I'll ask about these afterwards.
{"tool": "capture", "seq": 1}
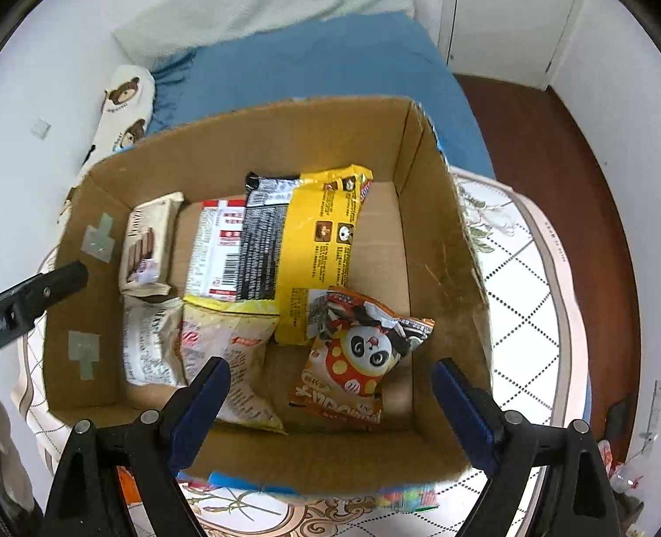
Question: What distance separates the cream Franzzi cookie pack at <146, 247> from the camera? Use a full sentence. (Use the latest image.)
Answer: Looking through the camera, the cream Franzzi cookie pack at <146, 247> is about 0.22 m away.

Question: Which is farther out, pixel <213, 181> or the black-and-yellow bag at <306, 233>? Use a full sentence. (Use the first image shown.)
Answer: Of pixel <213, 181> and the black-and-yellow bag at <306, 233>, the camera is farther from pixel <213, 181>.

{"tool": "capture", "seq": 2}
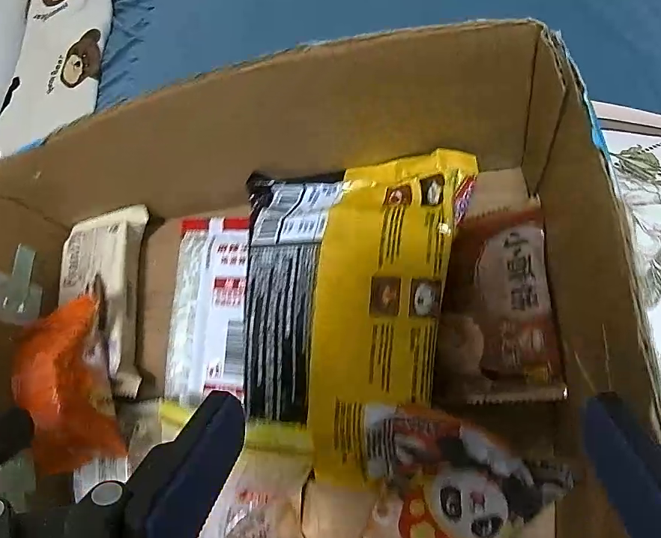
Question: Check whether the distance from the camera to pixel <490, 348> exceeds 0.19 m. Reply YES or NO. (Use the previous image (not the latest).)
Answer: NO

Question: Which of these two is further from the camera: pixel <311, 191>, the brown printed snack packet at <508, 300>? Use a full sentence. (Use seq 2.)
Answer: Given pixel <311, 191> and the brown printed snack packet at <508, 300>, the farther one from the lens is pixel <311, 191>.

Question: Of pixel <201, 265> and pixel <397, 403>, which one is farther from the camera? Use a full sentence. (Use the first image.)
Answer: Comparing pixel <397, 403> with pixel <201, 265>, the object at greater depth is pixel <201, 265>.

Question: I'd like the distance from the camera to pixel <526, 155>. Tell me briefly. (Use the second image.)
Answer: Looking through the camera, pixel <526, 155> is about 0.20 m away.

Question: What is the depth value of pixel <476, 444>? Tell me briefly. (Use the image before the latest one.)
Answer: The distance between the lens and pixel <476, 444> is 0.06 m.

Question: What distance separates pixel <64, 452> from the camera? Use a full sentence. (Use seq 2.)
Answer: Seen from the camera, pixel <64, 452> lies at a depth of 0.21 m.

